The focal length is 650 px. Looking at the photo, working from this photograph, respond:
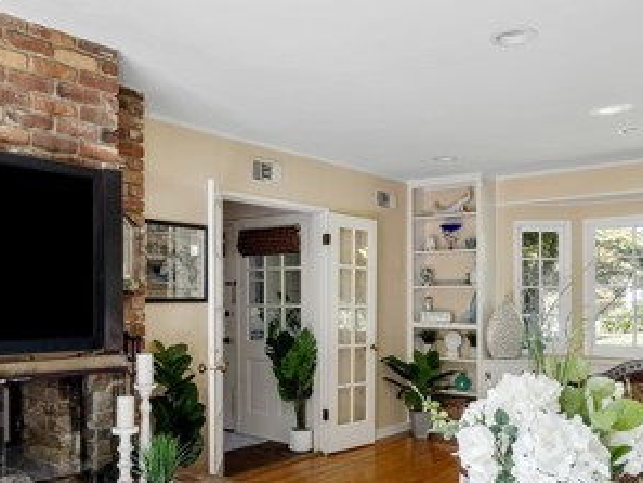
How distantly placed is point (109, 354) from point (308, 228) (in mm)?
2832

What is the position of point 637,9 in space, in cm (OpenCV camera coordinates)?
(123, -89, 261)

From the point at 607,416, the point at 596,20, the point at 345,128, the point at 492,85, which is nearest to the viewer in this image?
the point at 607,416

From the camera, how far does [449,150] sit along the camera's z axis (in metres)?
5.02

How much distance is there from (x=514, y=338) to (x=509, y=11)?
141 inches

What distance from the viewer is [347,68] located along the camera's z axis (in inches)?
130

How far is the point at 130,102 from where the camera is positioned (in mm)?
3572

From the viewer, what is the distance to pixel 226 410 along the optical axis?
616 centimetres

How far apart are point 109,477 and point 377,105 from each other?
2.49 meters

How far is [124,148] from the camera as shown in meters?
3.48

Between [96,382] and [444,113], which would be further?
[444,113]

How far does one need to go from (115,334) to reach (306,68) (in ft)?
5.17

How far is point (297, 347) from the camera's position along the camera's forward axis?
5208 mm

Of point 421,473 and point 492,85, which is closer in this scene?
point 492,85

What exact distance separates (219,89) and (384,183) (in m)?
2.74

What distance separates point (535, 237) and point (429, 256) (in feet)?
3.25

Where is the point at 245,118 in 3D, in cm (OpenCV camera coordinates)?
(-47, -76, 419)

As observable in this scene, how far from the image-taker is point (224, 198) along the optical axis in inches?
181

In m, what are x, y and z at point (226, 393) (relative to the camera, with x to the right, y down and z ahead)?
(-0.91, 1.47, 6.14)

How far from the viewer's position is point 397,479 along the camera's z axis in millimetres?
4530

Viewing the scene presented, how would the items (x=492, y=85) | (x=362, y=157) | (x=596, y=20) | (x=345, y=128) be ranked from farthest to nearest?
1. (x=362, y=157)
2. (x=345, y=128)
3. (x=492, y=85)
4. (x=596, y=20)

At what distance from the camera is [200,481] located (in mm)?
3021
